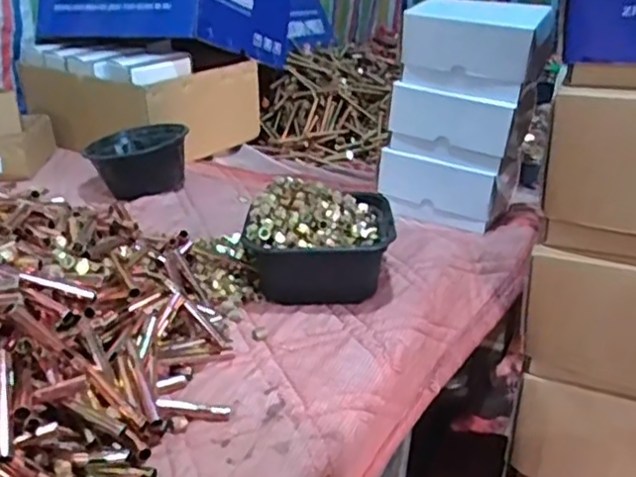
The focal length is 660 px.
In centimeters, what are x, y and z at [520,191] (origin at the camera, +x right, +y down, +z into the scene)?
(32.0, -7.4, 103.9)

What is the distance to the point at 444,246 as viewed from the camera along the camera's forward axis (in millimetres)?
839

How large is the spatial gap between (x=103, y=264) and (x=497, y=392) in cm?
73.7

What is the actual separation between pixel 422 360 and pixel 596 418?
0.258m

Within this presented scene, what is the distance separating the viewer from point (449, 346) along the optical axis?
764 mm

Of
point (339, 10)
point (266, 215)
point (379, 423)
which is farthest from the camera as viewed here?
point (339, 10)

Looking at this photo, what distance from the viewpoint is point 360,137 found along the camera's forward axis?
1.252 m

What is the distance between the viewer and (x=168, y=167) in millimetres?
1004

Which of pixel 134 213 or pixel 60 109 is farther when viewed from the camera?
pixel 60 109

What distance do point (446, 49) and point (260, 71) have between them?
498mm

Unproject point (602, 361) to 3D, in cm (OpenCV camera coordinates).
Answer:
(32.9, 14.3, 75.9)

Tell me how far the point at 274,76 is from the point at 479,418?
74.4 centimetres

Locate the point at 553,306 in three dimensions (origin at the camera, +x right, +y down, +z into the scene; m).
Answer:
(0.271, 0.078, 0.757)

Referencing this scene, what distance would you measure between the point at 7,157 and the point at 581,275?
2.782 ft

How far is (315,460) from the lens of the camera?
0.510 metres

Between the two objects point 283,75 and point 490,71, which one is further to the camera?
point 283,75

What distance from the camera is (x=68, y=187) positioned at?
1025 mm

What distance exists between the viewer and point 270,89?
1287mm

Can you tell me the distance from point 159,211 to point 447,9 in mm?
496

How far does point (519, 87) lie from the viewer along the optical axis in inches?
33.59

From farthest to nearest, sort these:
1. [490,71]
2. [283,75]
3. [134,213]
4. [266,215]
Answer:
[283,75] → [134,213] → [490,71] → [266,215]

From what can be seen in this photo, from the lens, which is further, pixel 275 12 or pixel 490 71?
pixel 275 12

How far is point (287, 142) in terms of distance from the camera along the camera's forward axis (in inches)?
47.92
